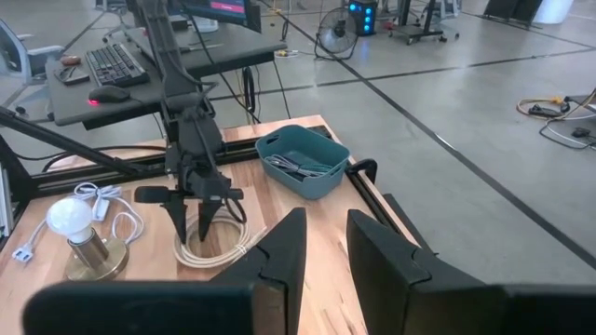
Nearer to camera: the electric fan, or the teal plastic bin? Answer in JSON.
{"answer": "teal plastic bin"}
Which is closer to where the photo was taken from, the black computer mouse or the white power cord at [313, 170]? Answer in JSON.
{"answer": "white power cord"}
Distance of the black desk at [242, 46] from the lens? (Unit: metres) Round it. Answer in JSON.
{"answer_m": 1.12}
